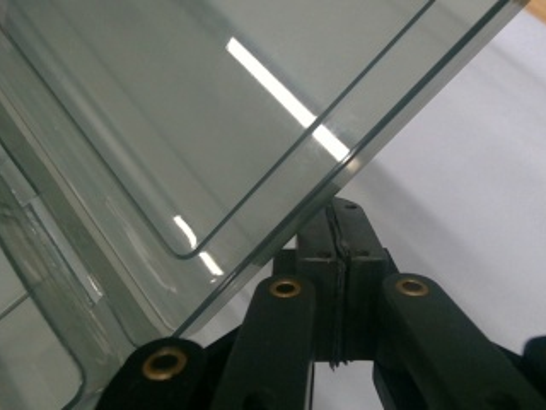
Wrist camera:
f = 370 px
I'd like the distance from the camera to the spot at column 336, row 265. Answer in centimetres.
7.7 centimetres
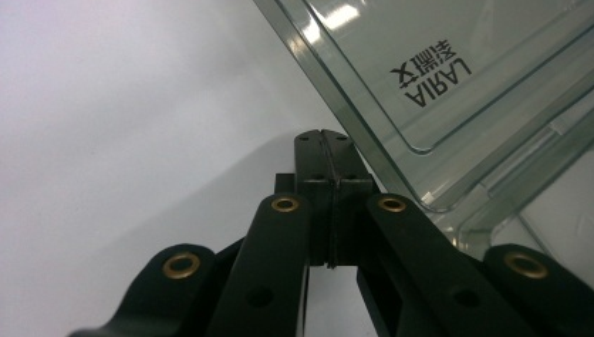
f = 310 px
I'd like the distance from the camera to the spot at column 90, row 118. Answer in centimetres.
10.3 centimetres
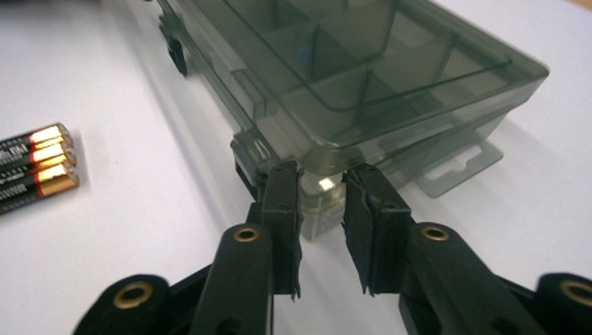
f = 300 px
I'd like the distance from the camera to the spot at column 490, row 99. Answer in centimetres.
11.2 centimetres
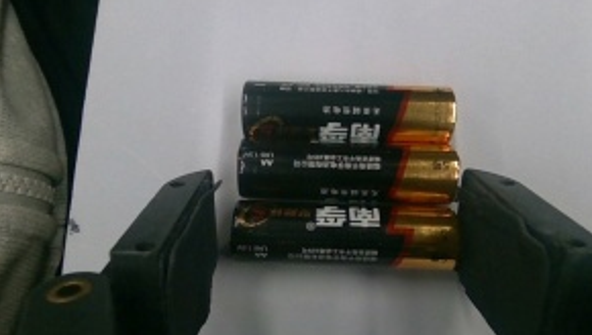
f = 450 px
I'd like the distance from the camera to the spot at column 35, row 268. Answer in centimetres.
14.6 centimetres
